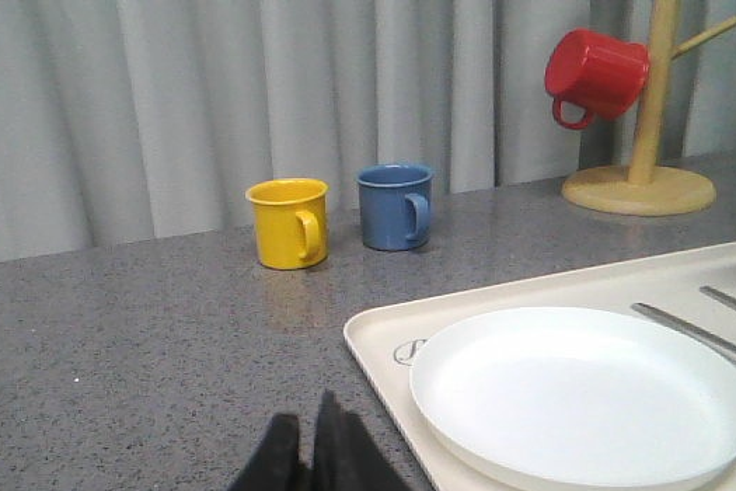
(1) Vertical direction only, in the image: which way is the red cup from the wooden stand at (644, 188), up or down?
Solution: Up
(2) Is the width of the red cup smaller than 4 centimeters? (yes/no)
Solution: No
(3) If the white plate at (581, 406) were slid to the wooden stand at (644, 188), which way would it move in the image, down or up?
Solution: Up
